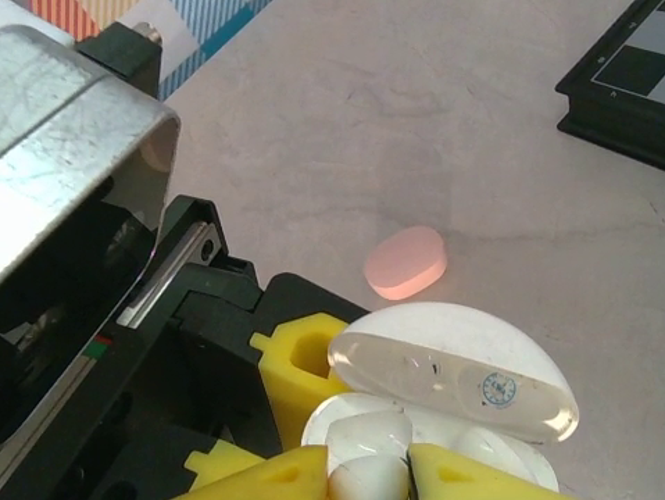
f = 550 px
**Depth comparison between the white earbud located at (369, 496) and point (336, 199): which is farther?**
point (336, 199)

**How far is point (221, 317) from me, looking through this camera in mm? A rough figure will do. Just the number.**
119

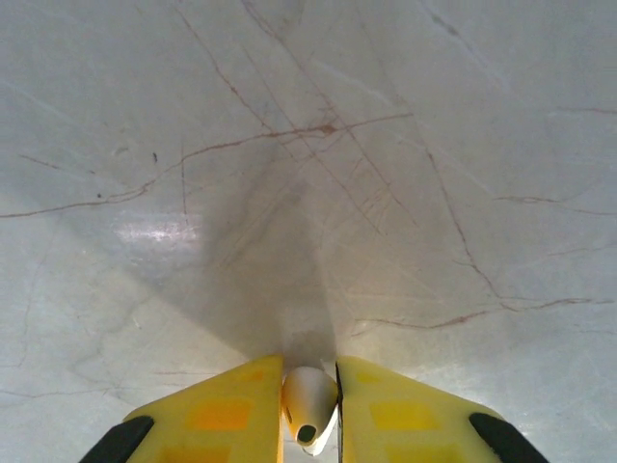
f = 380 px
**How far is the pale marble-patterned table located at (290, 145) from me, looking through this camera in mm? A rough figure will do. Just the number.**
67

